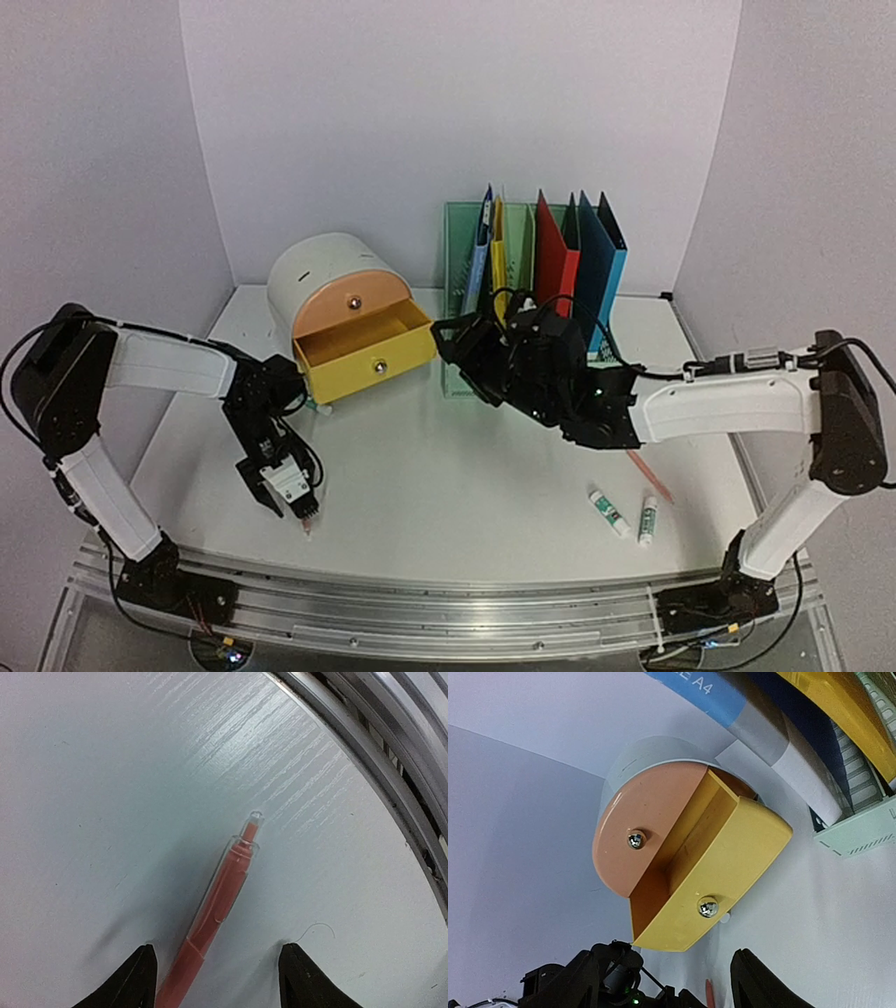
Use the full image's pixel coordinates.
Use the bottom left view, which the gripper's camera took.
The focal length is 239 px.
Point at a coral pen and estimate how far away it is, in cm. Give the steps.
Location: (223, 903)
Edge pixels: (200, 907), (225, 919)
Size in pixels = sqrt((225 - 200)**2 + (919 - 907)**2) = 28 px
Real size ~ 1.2 cm
Distance = focal length * real size / size in pixels = 239 * 1.2 / 28 = 10.2 cm
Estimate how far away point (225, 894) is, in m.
0.095
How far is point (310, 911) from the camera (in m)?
0.096
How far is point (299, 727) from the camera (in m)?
0.088
